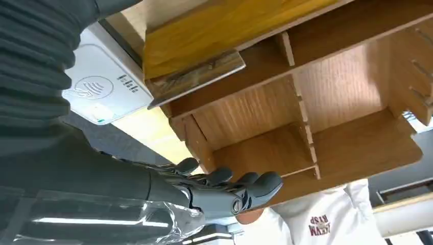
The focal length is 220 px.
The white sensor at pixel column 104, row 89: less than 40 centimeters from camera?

yes

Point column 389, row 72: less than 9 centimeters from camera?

no

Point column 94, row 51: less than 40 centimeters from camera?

yes

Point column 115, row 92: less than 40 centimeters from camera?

yes

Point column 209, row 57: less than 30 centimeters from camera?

yes

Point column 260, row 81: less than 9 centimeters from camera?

no

